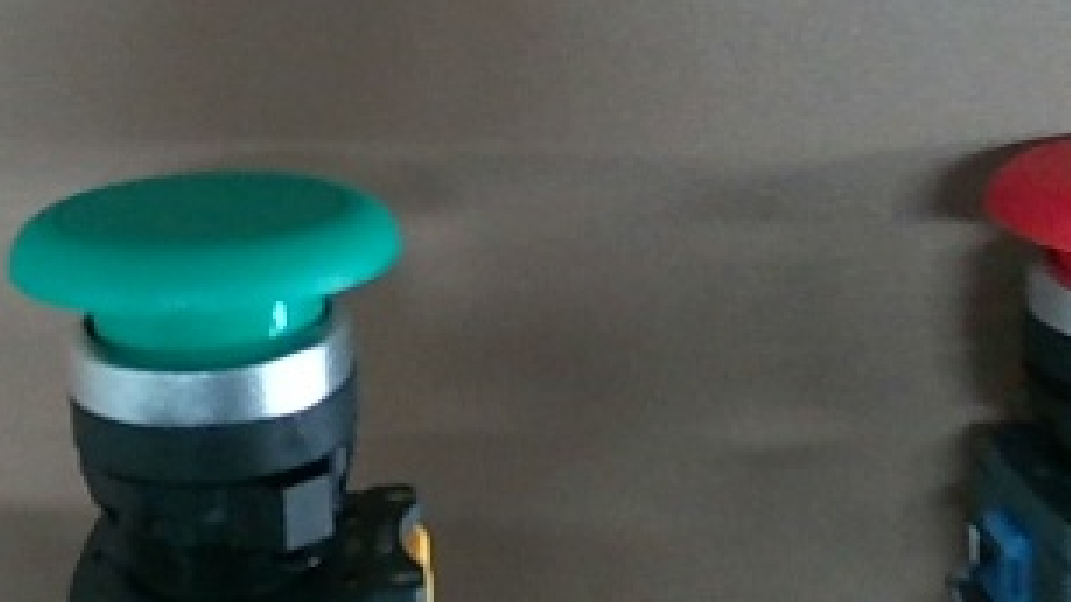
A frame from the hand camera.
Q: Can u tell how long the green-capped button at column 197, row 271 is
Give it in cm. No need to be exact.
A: ~4 centimeters
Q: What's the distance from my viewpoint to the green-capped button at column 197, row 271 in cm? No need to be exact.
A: ~13 centimeters
